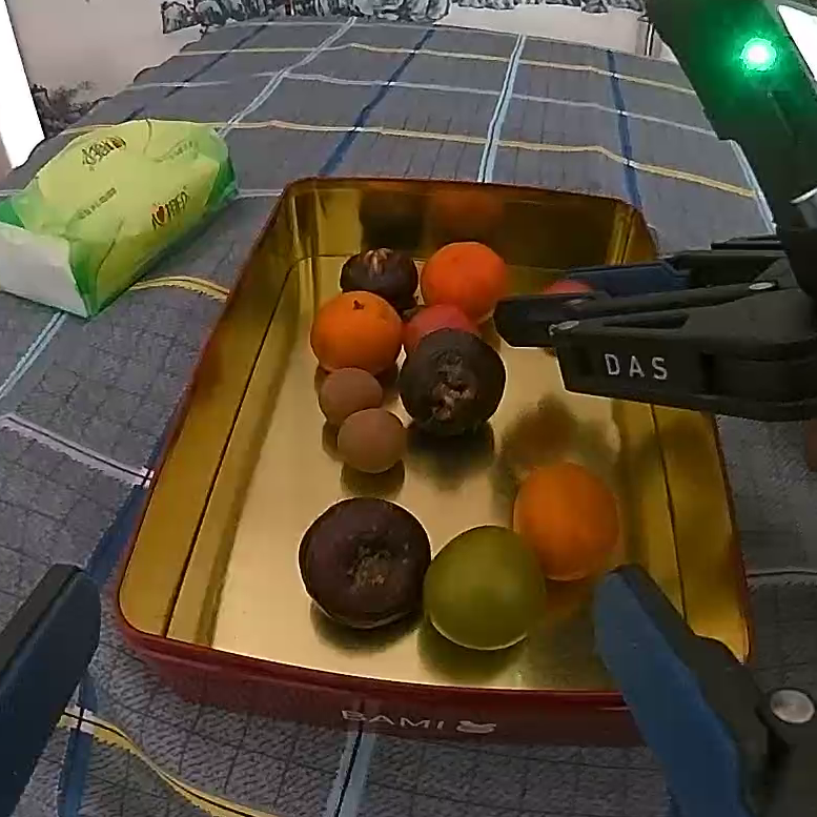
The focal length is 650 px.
> Shooting from very close at one fixed distance, which of the green fruit at (484,590) or the green tissue pack would need fewer photos stitched together to cover all of it?
The green fruit
> From the camera's view, is the claim 'the green fruit at (484,590) is not left of the green tissue pack' mistaken?
No
> To crop this photo so the green tissue pack stays in but the green fruit at (484,590) is cut off, which side should I trim from, left or right?
Right
> When painting this scene from back to front, would the green tissue pack be painted before the green fruit at (484,590)?
Yes
> Would a computed width ratio of the green fruit at (484,590) over the green tissue pack above one be a mistake?
Yes
